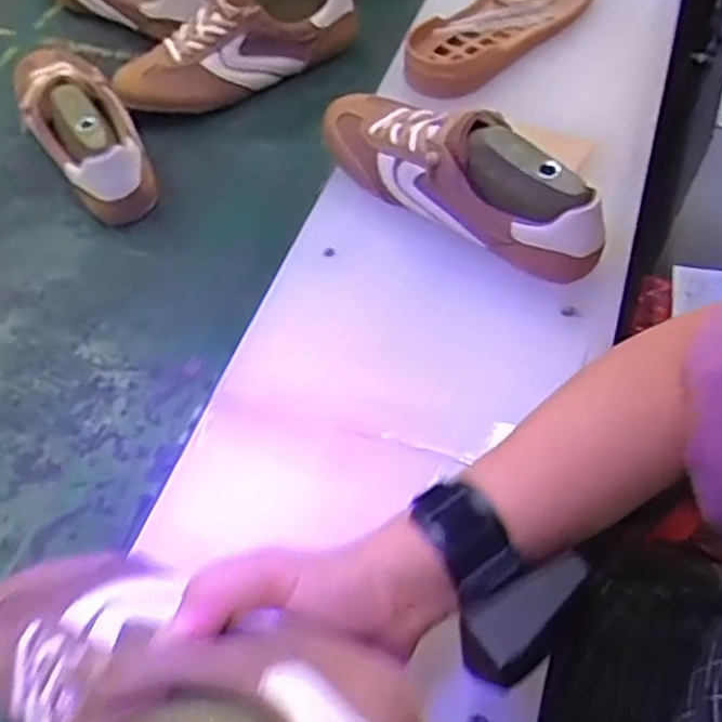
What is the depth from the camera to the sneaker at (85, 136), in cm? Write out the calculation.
Edge pixels: (28, 53), (148, 212)
Actual size parallel to the image plane ≈ 18.5 cm
Size in the image = √((148 − 28)² + (212 − 53)²) = 199 px
Focal length ≈ 800 px
Depth = focal length × actual size ÷ size in the image = 800 × 18.5 ÷ 199 = 74.4 cm
